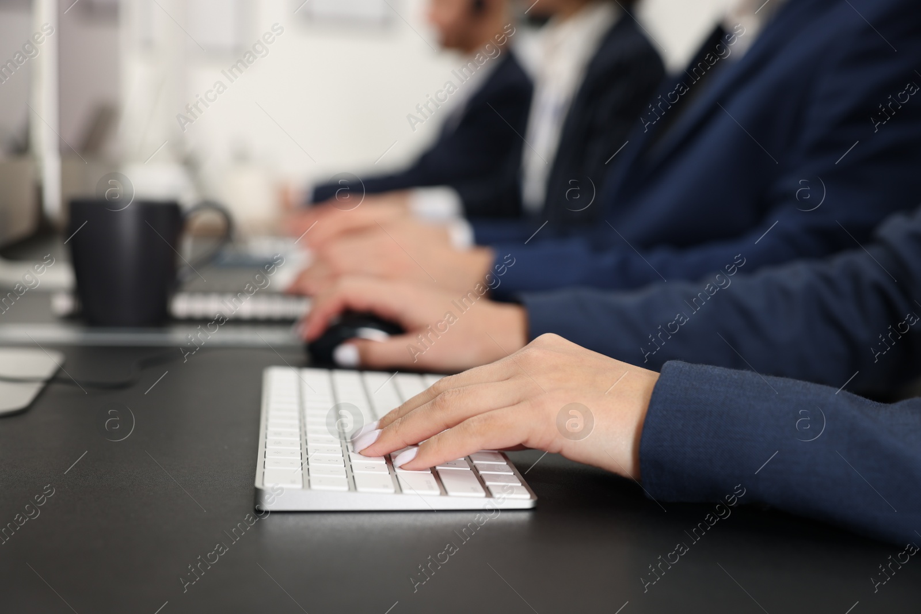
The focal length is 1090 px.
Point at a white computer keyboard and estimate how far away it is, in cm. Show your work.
Location: (347, 474)
Edges: (262, 422), (535, 499)
Apparent size = sqrt((535 - 262)**2 + (499 - 422)**2) = 284 px
True size ~ 12.1 cm
Depth = focal length * true size / apparent size = 1090 * 12.1 / 284 = 46.4 cm
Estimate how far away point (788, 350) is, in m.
0.648
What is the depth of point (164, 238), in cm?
80.3
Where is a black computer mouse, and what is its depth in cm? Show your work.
Location: (348, 332)
Edges: (307, 350), (396, 324)
Apparent size = sqrt((396 - 307)**2 + (350 - 324)**2) = 93 px
True size ~ 6.0 cm
Depth = focal length * true size / apparent size = 1090 * 6.0 / 93 = 70.3 cm
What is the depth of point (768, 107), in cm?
87.8
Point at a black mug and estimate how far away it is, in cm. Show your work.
Location: (129, 258)
Edges: (79, 300), (214, 202)
Apparent size = sqrt((214 - 79)**2 + (300 - 202)**2) = 167 px
True size ~ 12.0 cm
Depth = focal length * true size / apparent size = 1090 * 12.0 / 167 = 78.3 cm
